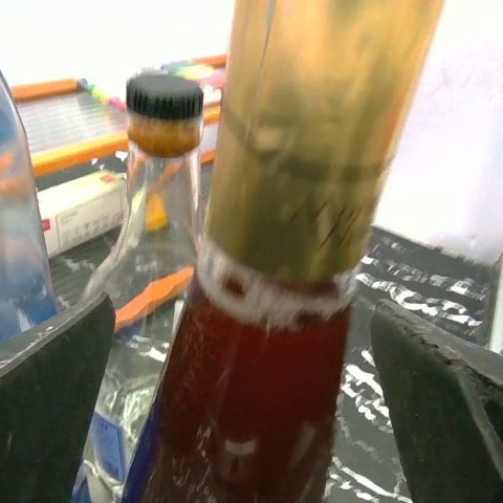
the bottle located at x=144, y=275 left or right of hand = left
